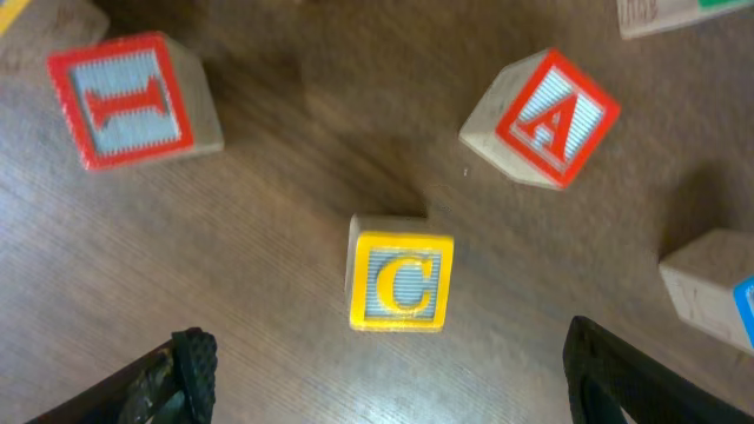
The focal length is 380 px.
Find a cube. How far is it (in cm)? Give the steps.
Pixel: (130, 81)
Edge pixels: (120, 39), (149, 159)
Size in pixels = √((149 − 120)² + (159 − 39)²) = 123 px
Real size ≈ 3.0 cm
Depth = focal length × real size / size in pixels = 380 × 3.0 / 123 = 9.3 cm
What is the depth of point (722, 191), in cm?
15.8
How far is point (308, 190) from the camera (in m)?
0.138
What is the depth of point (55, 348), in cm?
13.6
